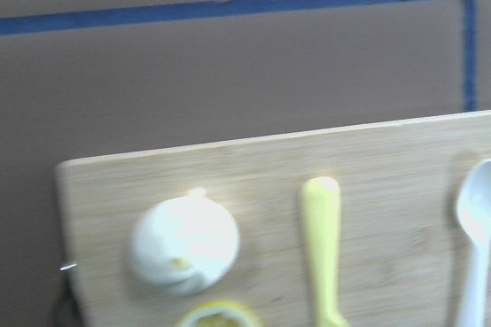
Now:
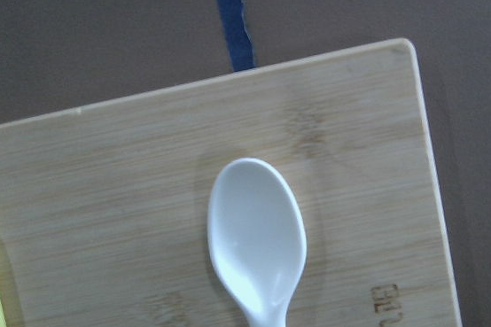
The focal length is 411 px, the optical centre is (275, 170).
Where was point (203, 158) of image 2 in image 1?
[455, 156]
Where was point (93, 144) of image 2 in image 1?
[400, 143]
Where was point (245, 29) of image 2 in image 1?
[474, 85]
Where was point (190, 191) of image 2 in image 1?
[445, 173]
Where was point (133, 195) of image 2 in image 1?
[415, 172]
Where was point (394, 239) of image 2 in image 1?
out of view
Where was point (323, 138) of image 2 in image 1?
out of view
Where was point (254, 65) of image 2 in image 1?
[475, 105]
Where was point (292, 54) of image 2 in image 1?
out of view
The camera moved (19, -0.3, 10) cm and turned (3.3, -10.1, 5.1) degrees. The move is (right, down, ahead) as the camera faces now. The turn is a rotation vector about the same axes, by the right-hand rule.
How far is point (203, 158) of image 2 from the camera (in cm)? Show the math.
Same point in image 1: (455, 156)
Lens distortion: small
Corrected for the turn = (455, 156) rotated by (-3.3, 10.1, -5.1) degrees = (548, 159)
Shift in x = 548 - 203 = 345 px
Pixels from centre = 548 - 275 = 273 px
Depth = (focal length · move right - pixels from centre · move ahead) / shift = (411 · 19 - 273 · 10) / 345 = (7809 - 2730) / 345 = 5079 / 345 = 14.7 cm
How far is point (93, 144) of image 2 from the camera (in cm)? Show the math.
Same point in image 1: (400, 143)
Lens distortion: small
Corrected for the turn = (400, 143) rotated by (-3.3, 10.1, -5.1) degrees = (482, 150)
Shift in x = 482 - 93 = 389 px
Pixels from centre = 482 - 275 = 207 px
Depth = (focal length · move right - pixels from centre · move ahead) / shift = (411 · 19 - 207 · 10) / 389 = (7809 - 2070) / 389 = 5739 / 389 = 14.8 cm
